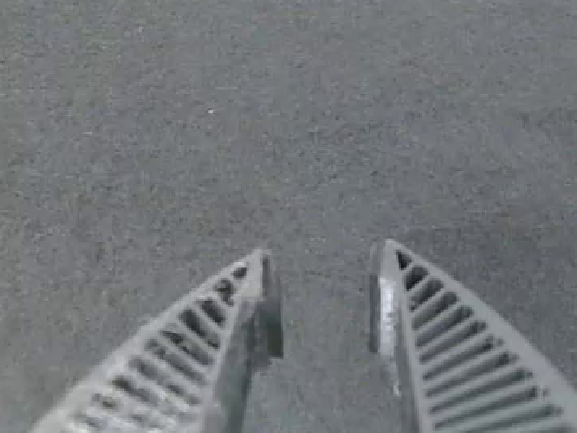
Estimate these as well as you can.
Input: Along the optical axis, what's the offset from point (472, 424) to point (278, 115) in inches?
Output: 5.6
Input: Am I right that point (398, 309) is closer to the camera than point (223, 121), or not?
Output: Yes.
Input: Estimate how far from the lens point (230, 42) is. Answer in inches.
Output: 9.8
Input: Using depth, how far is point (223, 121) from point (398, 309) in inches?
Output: 5.2
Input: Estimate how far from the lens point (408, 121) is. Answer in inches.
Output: 9.0
